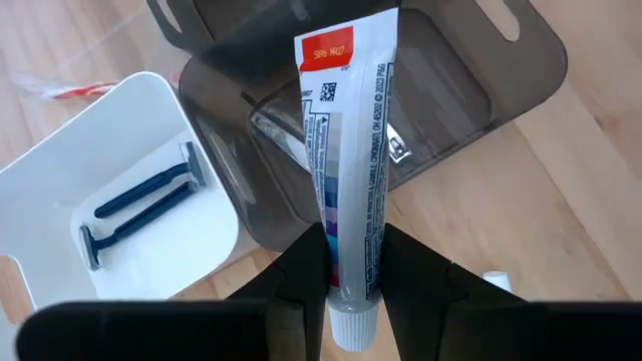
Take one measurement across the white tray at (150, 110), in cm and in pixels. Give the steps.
True size ≈ 15.0 cm
Opposite edges: (56, 130), (175, 293)
Apparent size = √((175 - 56)² + (293 - 130)²) = 202 px
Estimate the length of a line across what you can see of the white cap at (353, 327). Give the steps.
True size ≈ 1.4 cm
Opposite edges: (331, 326), (377, 329)
Apparent size = √((377 - 331)² + (329 - 326)²) = 46 px
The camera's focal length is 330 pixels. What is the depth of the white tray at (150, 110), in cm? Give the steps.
Distance = focal length × true size / apparent size = 330 × 15.0 / 202 = 24.5 cm
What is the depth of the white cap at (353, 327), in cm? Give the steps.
Distance = focal length × true size / apparent size = 330 × 1.4 / 46 = 10.0 cm
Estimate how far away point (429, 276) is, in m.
0.07
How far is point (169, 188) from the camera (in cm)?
27.5
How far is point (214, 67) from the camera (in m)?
0.22
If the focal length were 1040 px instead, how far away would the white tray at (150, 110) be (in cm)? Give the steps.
Distance = focal length × true size / apparent size = 1040 × 15.0 / 202 = 77.2 cm
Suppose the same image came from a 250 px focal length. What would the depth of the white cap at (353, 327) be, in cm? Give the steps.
Distance = focal length × true size / apparent size = 250 × 1.4 / 46 = 7.6 cm
